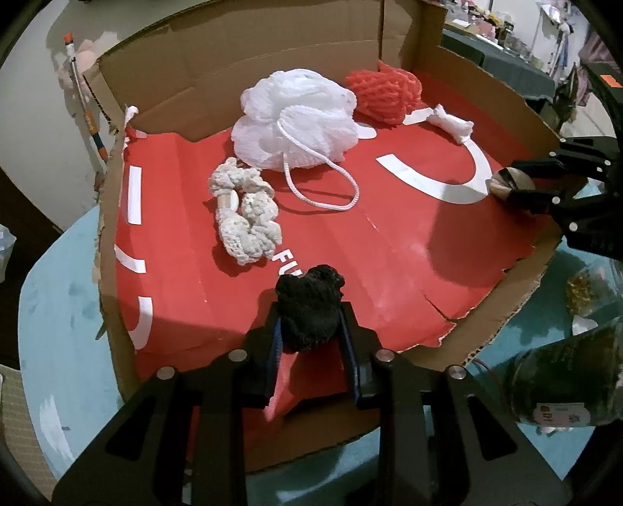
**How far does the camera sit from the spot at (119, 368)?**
2.4 inches

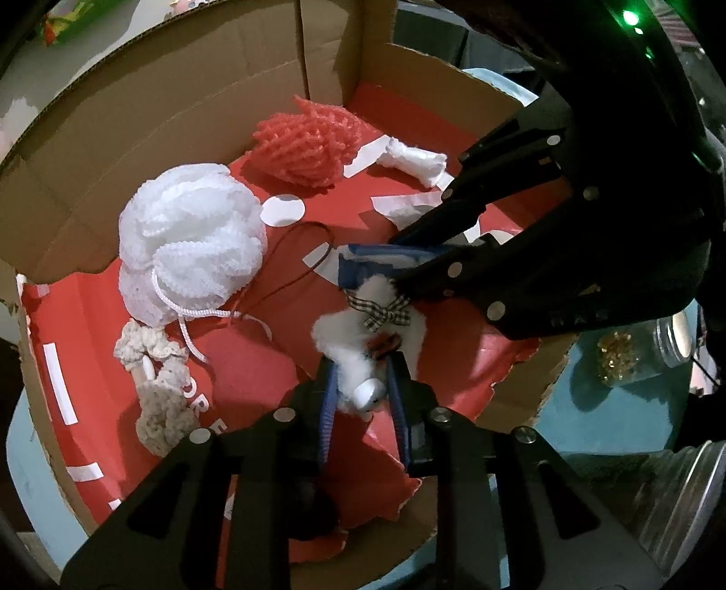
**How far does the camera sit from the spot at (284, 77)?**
6.7 inches

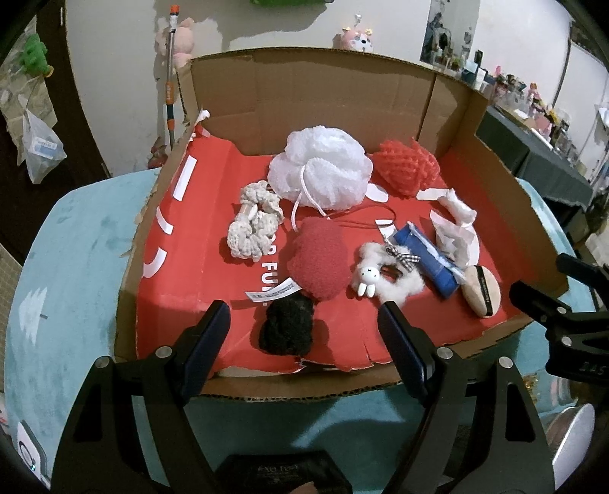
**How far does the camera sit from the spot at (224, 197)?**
8.6 inches

